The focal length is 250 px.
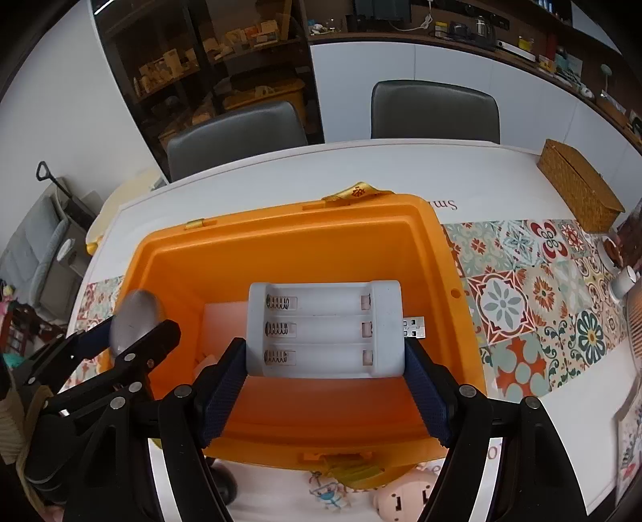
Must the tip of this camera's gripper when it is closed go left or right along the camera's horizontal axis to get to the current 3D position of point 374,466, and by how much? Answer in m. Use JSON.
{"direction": "right", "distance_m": 0.023}

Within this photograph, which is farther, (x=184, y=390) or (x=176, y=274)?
(x=176, y=274)

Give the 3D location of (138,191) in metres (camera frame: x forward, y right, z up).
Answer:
(1.086, -1.098, 0.502)

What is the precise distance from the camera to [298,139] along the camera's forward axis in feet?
1.723

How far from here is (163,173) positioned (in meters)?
1.016

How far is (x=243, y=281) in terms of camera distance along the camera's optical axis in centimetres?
27.1

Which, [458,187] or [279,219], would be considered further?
[458,187]

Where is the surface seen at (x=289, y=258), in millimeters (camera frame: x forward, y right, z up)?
(239, -34, 18)

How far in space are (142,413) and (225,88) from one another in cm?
151.7

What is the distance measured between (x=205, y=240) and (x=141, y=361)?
142mm

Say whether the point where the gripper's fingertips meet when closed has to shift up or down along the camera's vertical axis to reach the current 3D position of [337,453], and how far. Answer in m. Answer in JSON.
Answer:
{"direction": "down", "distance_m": 0.055}

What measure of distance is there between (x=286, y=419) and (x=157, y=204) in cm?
58.9

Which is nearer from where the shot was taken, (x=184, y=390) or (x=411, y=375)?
(x=184, y=390)

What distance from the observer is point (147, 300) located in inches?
5.53

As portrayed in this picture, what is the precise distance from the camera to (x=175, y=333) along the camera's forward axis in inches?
5.39

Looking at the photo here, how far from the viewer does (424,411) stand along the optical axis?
0.264ft

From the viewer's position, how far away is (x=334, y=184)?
0.441 meters

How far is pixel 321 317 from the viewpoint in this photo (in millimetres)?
119

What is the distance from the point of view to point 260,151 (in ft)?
1.770

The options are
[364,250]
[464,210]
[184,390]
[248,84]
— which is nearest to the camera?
[184,390]

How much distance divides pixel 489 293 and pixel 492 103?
1.835ft

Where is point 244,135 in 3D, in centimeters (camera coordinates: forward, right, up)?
(51.4, -19.6, 34.7)

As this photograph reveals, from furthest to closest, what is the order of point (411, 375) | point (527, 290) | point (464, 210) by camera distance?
point (464, 210) > point (527, 290) > point (411, 375)

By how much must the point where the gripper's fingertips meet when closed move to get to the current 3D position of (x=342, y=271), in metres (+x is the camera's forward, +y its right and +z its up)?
(0.132, 0.018, 0.042)

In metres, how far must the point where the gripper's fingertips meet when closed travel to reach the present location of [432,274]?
0.092

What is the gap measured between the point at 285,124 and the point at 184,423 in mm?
603

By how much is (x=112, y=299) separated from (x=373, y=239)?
0.513 meters
